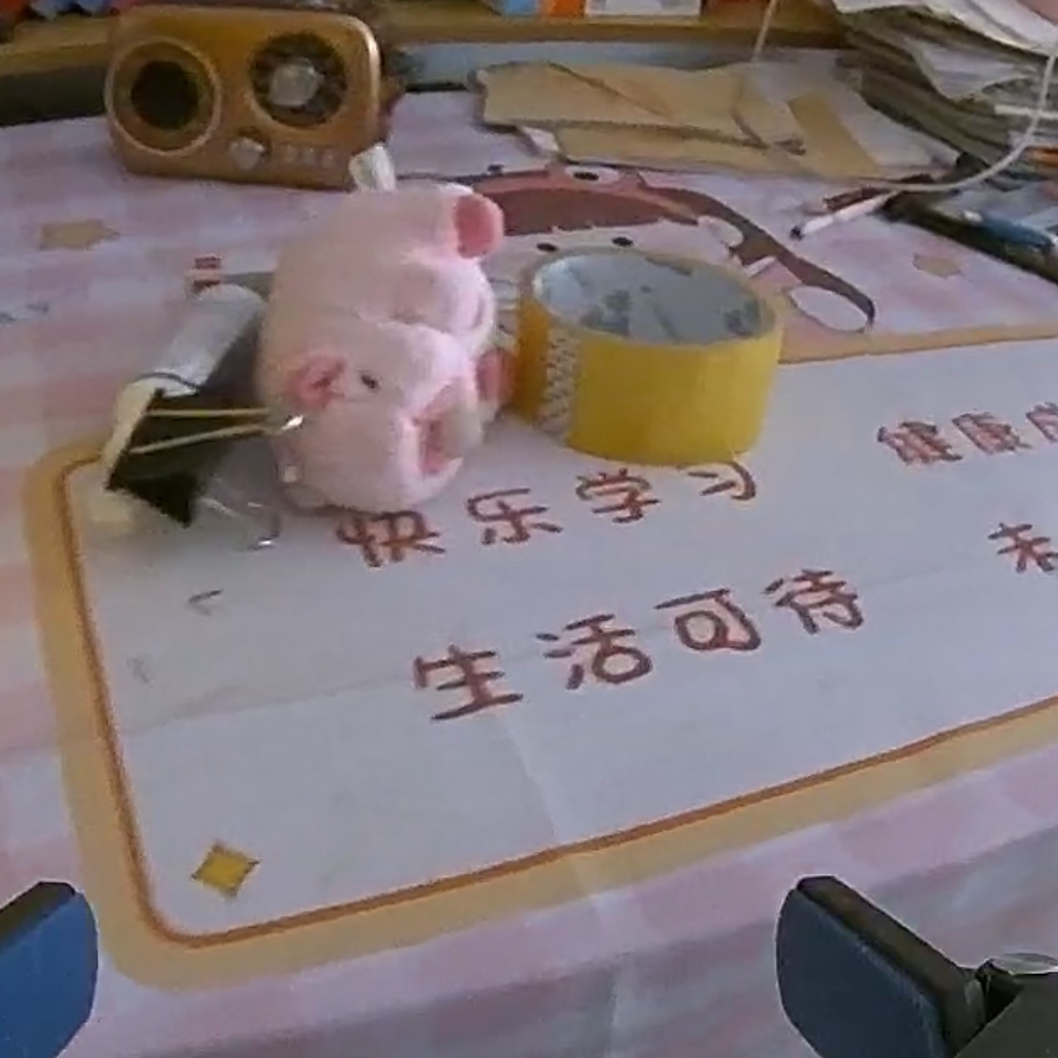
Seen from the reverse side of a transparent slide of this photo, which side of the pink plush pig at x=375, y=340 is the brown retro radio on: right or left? right
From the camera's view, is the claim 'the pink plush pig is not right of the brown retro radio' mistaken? yes
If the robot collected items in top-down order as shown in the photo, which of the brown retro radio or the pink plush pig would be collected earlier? the brown retro radio
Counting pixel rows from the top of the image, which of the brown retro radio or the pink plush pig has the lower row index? the brown retro radio
